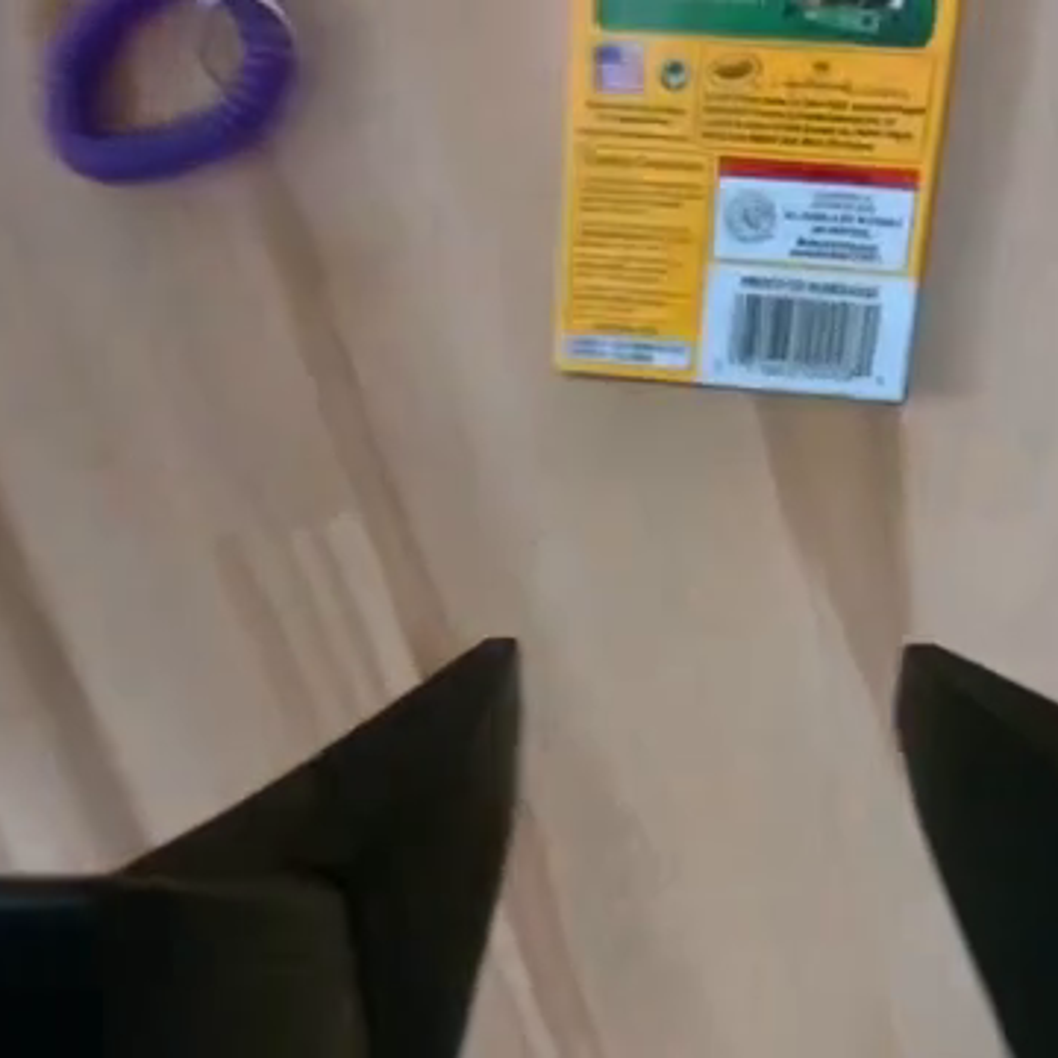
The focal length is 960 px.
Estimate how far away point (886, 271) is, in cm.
18.5
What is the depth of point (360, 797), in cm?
7.0
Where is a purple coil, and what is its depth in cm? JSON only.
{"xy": [127, 157], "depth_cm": 19.7}
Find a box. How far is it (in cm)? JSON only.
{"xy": [753, 104], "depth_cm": 18.0}
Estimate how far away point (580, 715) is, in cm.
22.8
